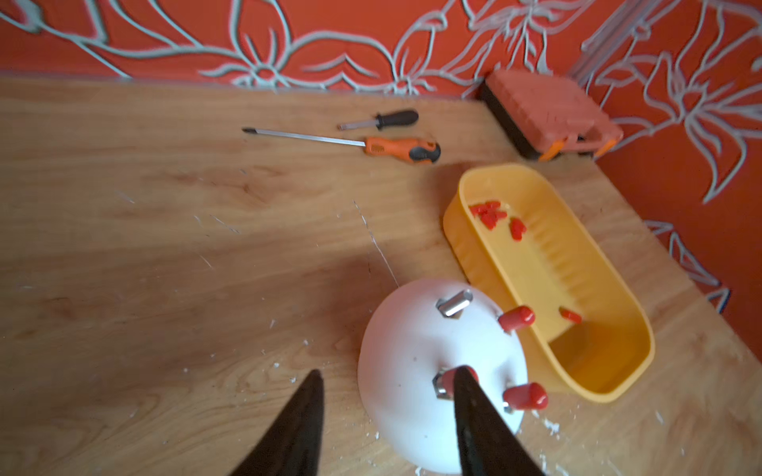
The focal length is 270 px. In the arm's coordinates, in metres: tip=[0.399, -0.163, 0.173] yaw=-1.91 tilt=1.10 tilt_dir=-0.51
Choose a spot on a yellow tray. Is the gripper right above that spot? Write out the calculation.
Yellow tray: at (546, 271)
Going straight down, the gripper lands at: (326, 407)
Offset right in the image: about 0.281 m
Offset up in the image: about 0.150 m
Image right, in the arm's axes = (cos(yaw), sin(yaw)) = (cos(-1.91), sin(-1.91)) = (-0.333, -0.943)
Image up, in the arm's axes = (-sin(yaw), cos(yaw)) = (0.943, -0.333)
Move = offset right * image right + offset up * image up = 0.281 * (-0.333, -0.943) + 0.150 * (0.943, -0.333) = (0.048, -0.315) m
New position = tip + move = (0.399, -0.163) + (0.048, -0.315) = (0.447, -0.478) m
Distance to move = sqrt(0.048^2 + (-0.315)^2) = 0.319 m
Lined up (within 0.02 m)? 0.319 >= 0.02, so no
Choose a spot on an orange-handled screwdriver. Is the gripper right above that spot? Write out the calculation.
Orange-handled screwdriver: at (416, 151)
Going straight down, the gripper lands at: (326, 407)
Offset right in the image: about 0.086 m
Offset up in the image: about 0.280 m
Image right, in the arm's axes = (cos(yaw), sin(yaw)) = (cos(-1.91), sin(-1.91)) = (-0.333, -0.943)
Image up, in the arm's axes = (-sin(yaw), cos(yaw)) = (0.943, -0.333)
Move = offset right * image right + offset up * image up = 0.086 * (-0.333, -0.943) + 0.280 * (0.943, -0.333) = (0.235, -0.174) m
New position = tip + move = (0.399, -0.163) + (0.235, -0.174) = (0.634, -0.337) m
Distance to move = sqrt(0.235^2 + (-0.174)^2) = 0.292 m
Lined up (within 0.02 m)? 0.292 >= 0.02, so no
